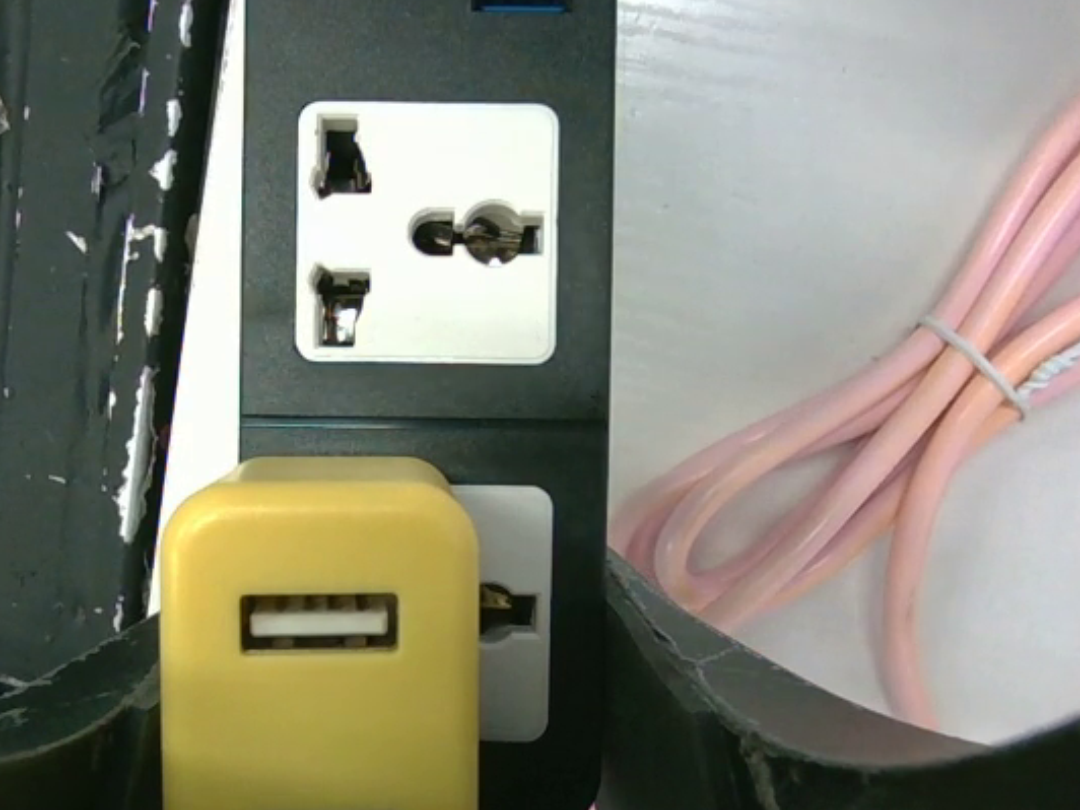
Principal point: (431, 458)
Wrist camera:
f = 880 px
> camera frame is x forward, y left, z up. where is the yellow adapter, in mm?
(69, 9, -7)
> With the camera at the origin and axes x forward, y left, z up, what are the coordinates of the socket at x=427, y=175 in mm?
(112, 1, 36)
